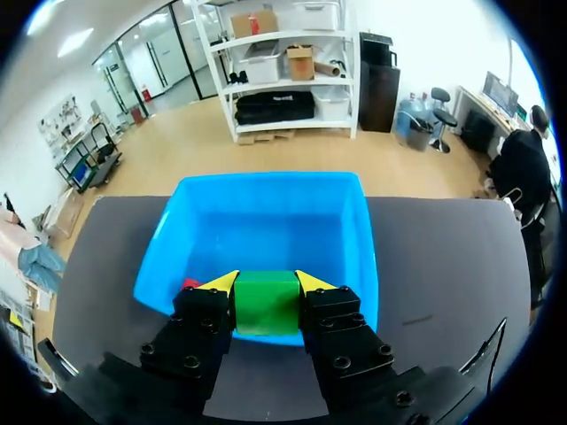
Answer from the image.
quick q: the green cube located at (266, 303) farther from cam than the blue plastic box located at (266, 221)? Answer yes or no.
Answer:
no
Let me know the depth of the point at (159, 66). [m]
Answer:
~2.261 m
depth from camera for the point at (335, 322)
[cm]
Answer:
~6.4 cm
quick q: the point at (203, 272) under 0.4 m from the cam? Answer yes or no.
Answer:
yes
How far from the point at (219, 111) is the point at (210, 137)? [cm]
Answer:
~73.1 cm
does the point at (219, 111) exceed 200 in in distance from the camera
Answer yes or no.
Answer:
no
